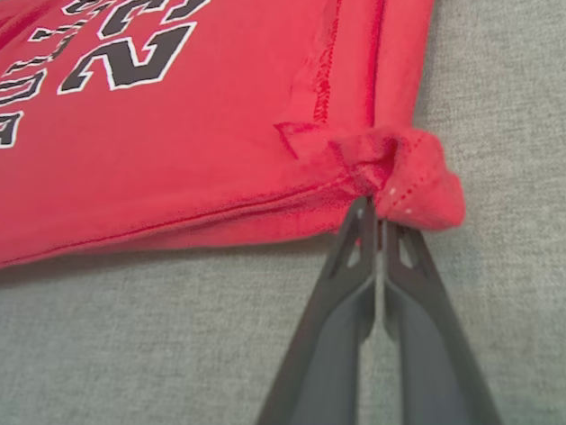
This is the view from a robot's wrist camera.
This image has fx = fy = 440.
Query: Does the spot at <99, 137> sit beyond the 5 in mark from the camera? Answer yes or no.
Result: Yes.
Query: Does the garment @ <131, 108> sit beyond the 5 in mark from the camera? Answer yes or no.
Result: Yes.
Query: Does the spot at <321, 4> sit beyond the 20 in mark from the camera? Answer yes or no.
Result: No.
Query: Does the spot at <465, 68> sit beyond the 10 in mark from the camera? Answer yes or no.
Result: No.
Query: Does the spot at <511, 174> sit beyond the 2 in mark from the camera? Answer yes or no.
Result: Yes.
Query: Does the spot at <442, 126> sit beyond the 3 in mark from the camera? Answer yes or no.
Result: Yes.
